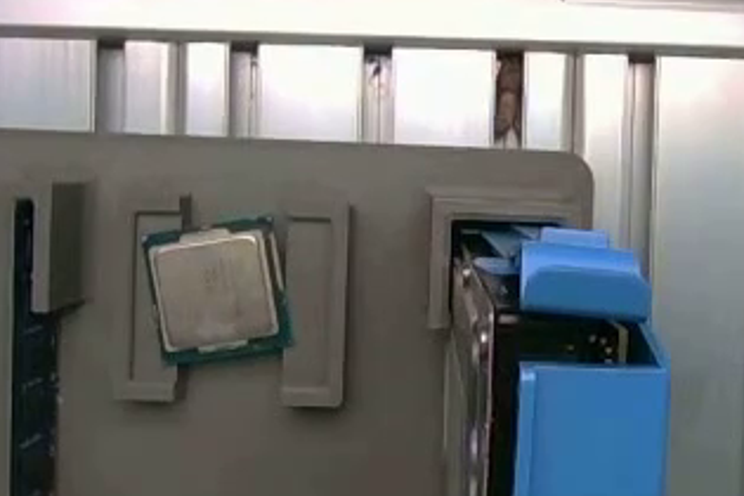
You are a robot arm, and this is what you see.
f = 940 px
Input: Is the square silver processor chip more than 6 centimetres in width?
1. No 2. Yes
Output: 1. No
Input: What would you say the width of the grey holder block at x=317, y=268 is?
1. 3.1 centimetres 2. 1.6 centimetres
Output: 2. 1.6 centimetres
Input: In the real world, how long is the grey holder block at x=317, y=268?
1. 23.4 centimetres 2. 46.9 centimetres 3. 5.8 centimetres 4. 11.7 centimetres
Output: 3. 5.8 centimetres
